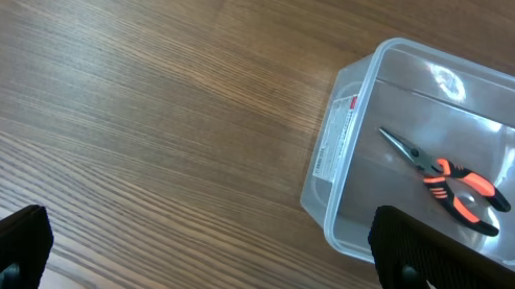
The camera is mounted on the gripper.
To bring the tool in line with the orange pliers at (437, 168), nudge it right.
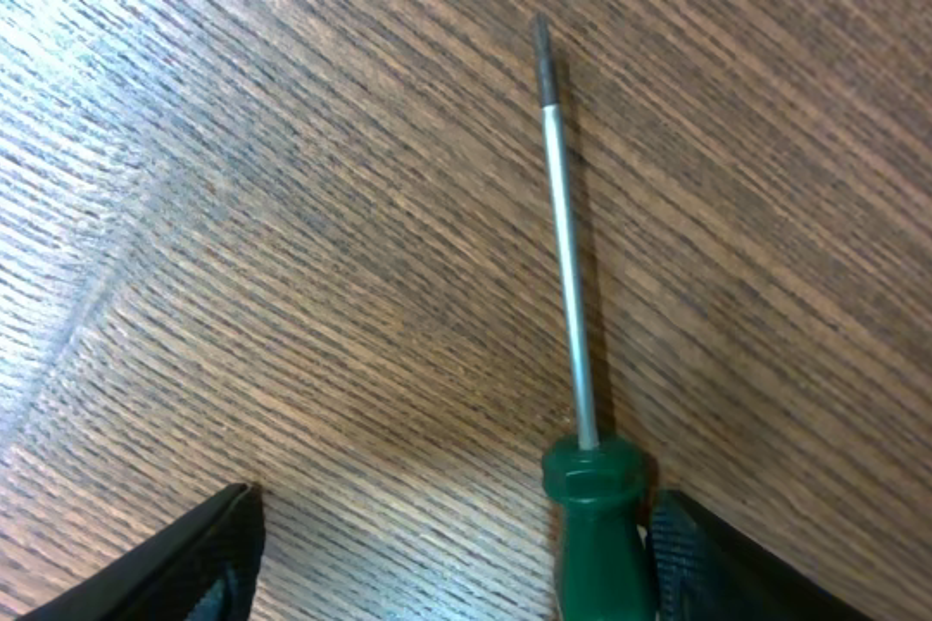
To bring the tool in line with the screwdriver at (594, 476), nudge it right.
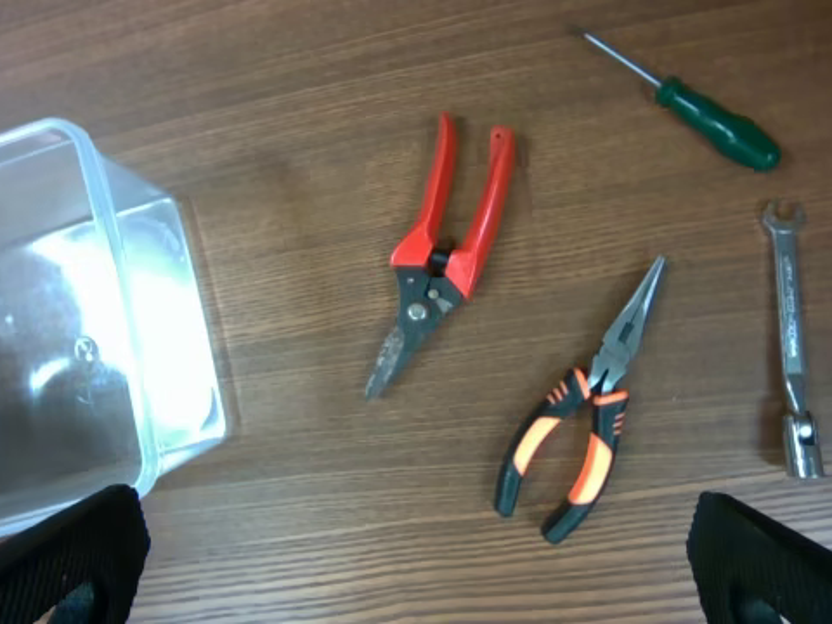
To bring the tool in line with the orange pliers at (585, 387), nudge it right.
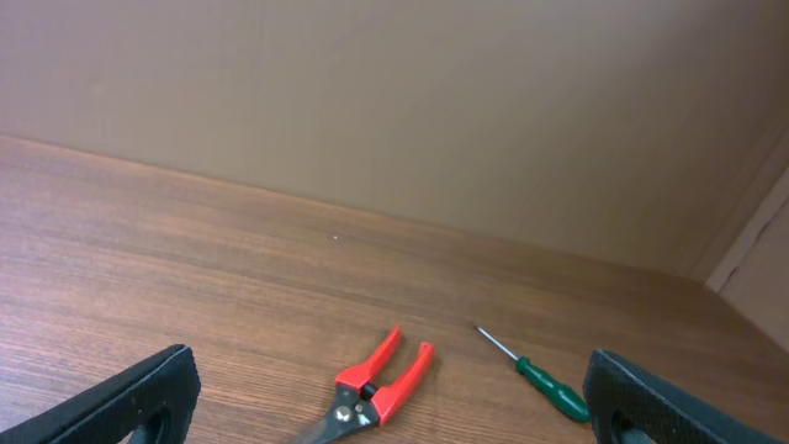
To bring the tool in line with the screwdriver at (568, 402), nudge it right.
